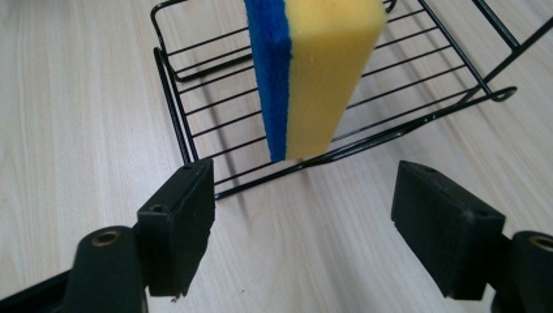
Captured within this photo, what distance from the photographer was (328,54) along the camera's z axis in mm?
79

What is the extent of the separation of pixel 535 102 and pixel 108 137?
1.098ft

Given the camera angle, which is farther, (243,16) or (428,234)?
(243,16)

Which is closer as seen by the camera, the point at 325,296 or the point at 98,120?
the point at 325,296

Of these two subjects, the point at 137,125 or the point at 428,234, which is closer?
the point at 428,234

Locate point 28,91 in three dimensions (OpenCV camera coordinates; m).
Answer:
(-0.219, -0.057, 0.248)

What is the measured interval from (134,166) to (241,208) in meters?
0.090

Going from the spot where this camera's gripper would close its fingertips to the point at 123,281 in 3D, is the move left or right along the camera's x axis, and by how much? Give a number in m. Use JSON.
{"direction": "left", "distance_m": 0.037}

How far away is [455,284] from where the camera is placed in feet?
0.233

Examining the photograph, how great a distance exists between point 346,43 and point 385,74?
17.4 centimetres

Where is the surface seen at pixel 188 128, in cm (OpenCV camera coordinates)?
(-5.7, -1.8, 18.3)

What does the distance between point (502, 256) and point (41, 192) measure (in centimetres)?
27.7

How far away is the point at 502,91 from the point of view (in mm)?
156

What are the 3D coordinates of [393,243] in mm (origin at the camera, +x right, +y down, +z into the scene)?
(78, 58, 188)

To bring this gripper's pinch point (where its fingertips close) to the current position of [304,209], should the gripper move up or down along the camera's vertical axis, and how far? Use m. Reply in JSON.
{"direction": "down", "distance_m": 0.031}

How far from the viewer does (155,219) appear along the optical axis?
0.066 m

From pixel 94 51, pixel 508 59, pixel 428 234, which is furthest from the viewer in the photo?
pixel 94 51

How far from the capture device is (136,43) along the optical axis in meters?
0.258

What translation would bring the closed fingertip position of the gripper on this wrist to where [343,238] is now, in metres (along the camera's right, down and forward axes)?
(0.037, 0.049, 0.078)

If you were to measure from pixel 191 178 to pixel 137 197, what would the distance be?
0.147 m

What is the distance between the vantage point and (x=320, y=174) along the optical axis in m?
0.206

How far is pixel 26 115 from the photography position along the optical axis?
0.788 ft

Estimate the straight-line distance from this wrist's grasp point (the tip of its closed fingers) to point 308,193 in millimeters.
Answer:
93

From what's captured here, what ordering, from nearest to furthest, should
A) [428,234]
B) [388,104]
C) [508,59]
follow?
[428,234], [508,59], [388,104]

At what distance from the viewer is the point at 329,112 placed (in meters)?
0.117

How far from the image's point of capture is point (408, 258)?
0.604ft

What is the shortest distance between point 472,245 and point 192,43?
254 mm
